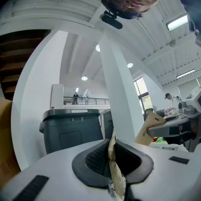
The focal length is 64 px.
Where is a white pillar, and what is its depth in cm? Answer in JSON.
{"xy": [119, 101], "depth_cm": 58.2}
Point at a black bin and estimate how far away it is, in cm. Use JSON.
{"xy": [69, 130], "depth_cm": 42.7}
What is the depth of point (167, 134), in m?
0.106
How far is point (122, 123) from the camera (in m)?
0.566
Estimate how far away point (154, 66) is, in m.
2.099
